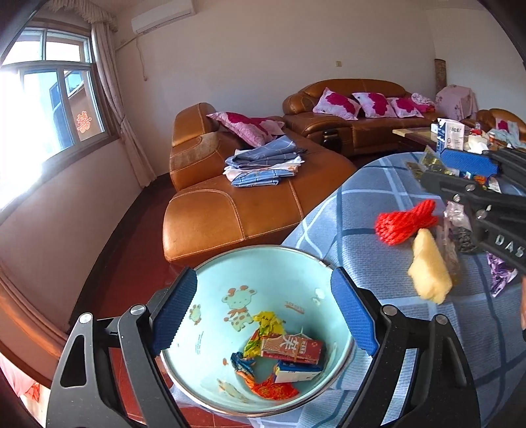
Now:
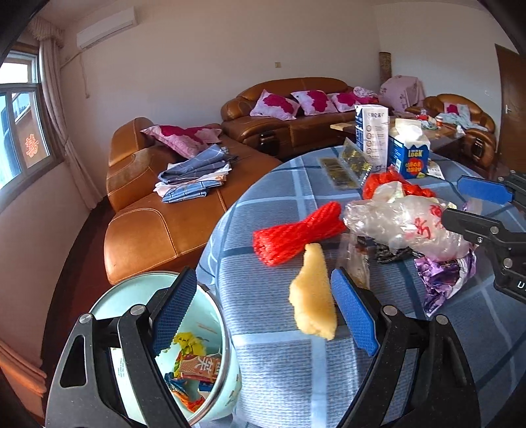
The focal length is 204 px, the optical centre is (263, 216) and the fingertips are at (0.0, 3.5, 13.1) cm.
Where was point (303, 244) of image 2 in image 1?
[413, 229]
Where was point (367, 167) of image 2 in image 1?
[448, 174]
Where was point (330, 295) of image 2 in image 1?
[443, 267]
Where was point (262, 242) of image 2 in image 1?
[384, 223]
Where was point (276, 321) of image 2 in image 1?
[400, 289]
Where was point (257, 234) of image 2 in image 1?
[382, 216]
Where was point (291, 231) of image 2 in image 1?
[407, 217]
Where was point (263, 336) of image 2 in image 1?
[393, 301]
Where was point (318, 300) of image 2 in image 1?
[438, 270]
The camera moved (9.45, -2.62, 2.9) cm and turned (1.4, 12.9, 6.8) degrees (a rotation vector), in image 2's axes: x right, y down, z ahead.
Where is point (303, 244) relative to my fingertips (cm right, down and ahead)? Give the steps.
Match in image 1: (413, 229)
Lens distortion: too large to triangulate
Depth ~ 20.6 cm
Right of the camera = (x - centre x) * depth / focal length = (303 - 263) * 20.6 / 204 = 4.0 cm
Down from the camera = (y - centre y) * depth / focal length = (244 - 216) * 20.6 / 204 = 2.8 cm
From the fingertips = (right, down, depth) - fingertips = (4.0, 2.8, 20.6) - (0.0, 3.5, 13.1) = (4.0, -0.7, 7.5) cm
Between the fingers? no
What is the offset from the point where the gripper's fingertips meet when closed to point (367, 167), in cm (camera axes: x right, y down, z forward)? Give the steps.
Match in image 1: (448, 174)
Lens distortion: too large to triangulate
Depth ~ 28.8 cm
Right of the camera ~ 16.6 cm
Down from the camera ~ -7.8 cm
From the fingertips = (right, down, depth) - fingertips = (16.6, -7.8, 28.8) - (0.0, 3.5, 13.1) = (16.6, -11.3, 15.7) cm
Between the fingers? no
